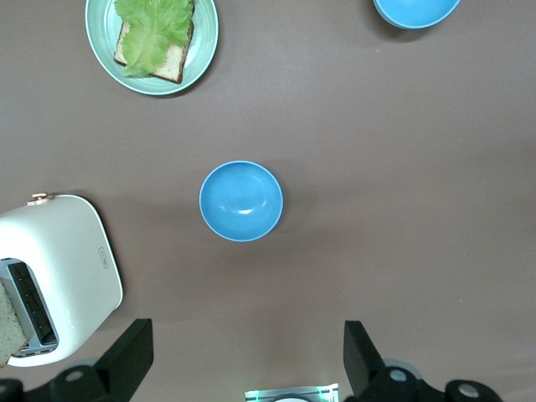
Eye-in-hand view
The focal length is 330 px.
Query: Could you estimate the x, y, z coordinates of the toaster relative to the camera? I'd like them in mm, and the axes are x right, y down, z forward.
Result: (-295, 96, 448)
